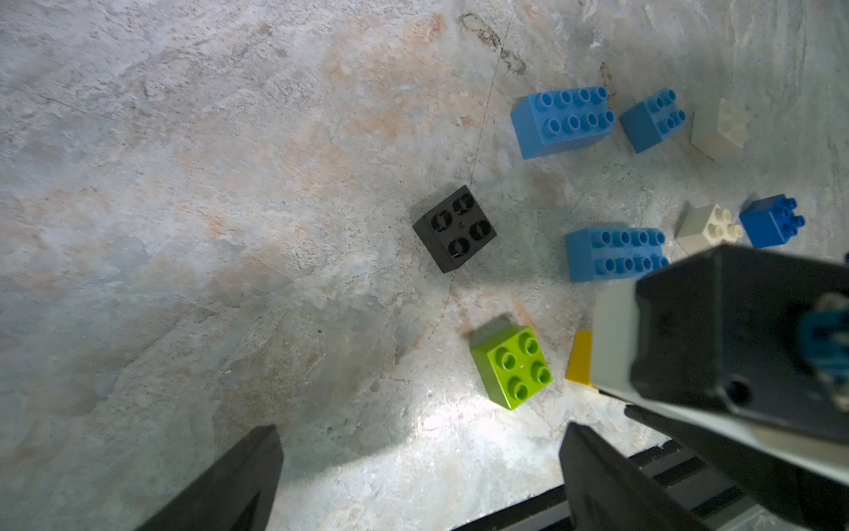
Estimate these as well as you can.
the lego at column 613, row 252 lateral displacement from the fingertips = 12.5 centimeters right
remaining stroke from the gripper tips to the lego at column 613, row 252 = 11.3 centimeters
